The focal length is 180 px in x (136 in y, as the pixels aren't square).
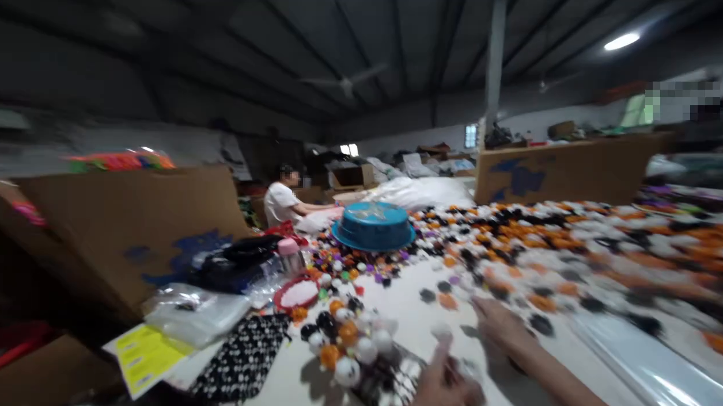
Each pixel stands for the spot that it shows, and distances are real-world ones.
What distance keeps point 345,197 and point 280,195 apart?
24.05 inches

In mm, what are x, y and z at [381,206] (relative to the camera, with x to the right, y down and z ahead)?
(91, 22, 846)

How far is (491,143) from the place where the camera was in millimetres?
2129

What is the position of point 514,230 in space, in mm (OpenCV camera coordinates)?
(645, 153, 786)

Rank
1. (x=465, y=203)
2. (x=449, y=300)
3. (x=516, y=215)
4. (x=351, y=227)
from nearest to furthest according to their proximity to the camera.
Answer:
(x=449, y=300) → (x=351, y=227) → (x=516, y=215) → (x=465, y=203)

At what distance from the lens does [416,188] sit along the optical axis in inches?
49.86

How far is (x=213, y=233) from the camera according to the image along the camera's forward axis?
2.414 ft

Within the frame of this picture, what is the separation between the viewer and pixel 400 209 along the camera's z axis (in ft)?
2.83

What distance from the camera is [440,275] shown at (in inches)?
24.72

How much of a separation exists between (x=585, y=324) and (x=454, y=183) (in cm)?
98.9

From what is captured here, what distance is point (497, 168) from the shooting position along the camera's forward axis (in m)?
1.12

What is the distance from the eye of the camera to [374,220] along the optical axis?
0.75 metres

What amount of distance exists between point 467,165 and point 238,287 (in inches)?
147.63

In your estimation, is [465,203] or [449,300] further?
[465,203]

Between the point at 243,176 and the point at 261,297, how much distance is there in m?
5.39

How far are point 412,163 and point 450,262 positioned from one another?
3.41 meters

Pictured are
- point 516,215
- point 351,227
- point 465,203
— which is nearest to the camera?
point 351,227

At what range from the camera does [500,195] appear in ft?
3.97

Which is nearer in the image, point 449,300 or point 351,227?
point 449,300

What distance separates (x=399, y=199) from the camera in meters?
1.17

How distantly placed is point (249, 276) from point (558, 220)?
1.22m

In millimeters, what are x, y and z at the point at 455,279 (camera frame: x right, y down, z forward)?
(301, 328, 590)
